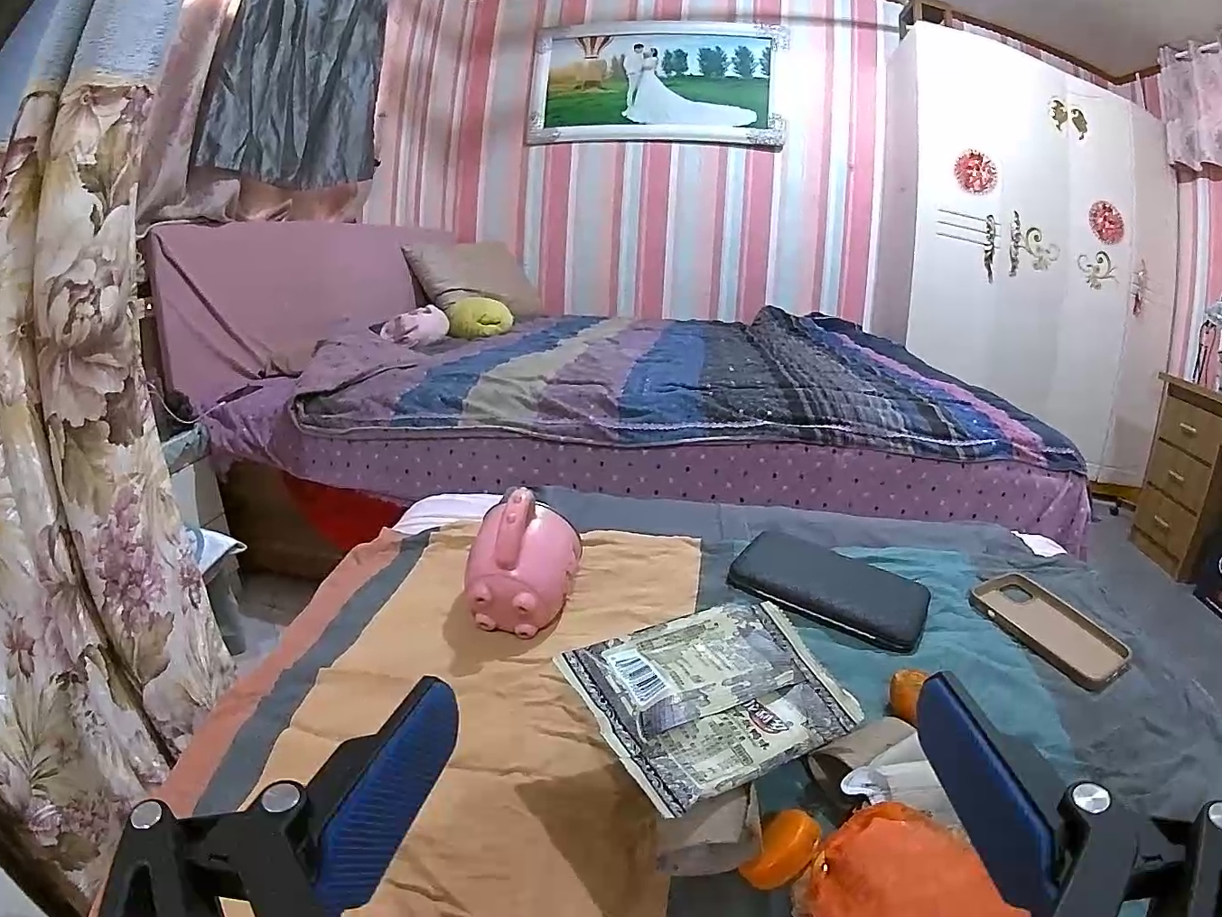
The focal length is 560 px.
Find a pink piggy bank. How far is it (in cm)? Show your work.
Pixel: (526, 551)
Edge pixels: (497, 629), (545, 507)
Size in the image = sqrt((545 - 497)^2 + (629 - 507)^2) = 131 px
Physical size ≈ 8.9 cm
Depth = focal length * physical size / size in the image = 560 * 8.9 / 131 = 38.0 cm
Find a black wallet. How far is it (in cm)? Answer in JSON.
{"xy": [801, 575], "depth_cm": 42.2}
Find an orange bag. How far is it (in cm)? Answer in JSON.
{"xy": [907, 902], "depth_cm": 15.2}
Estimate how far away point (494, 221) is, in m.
2.561
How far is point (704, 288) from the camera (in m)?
2.681
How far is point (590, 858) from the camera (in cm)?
21.5
